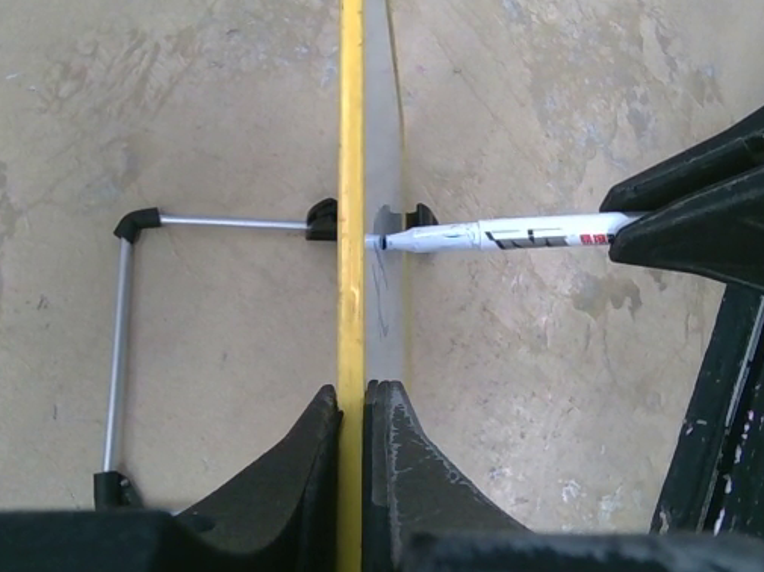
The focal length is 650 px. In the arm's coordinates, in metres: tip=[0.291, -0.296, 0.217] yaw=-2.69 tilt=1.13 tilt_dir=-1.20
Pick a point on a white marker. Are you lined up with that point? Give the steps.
White marker: at (589, 229)
Going straight down, the gripper lands at: (316, 439)
Gap right in the picture ~ 0.073 m
Gap up in the picture ~ 0.056 m
Picture right, in the arm's axes = (cos(yaw), sin(yaw)) = (cos(-2.69), sin(-2.69)) = (-0.900, -0.436)
Picture up, in the arm's axes = (-sin(yaw), cos(yaw)) = (0.436, -0.900)
Move = gap right * picture right + gap up * picture up = 0.073 * (-0.900, -0.436) + 0.056 * (0.436, -0.900) = (-0.041, -0.082) m
Target = tip + move = (0.291, -0.296) + (-0.041, -0.082) = (0.250, -0.378) m
Length of the move = sqrt((-0.041)**2 + (-0.082)**2) = 0.092 m
Lined up (within 0.02 m)? 0.092 >= 0.02, so no
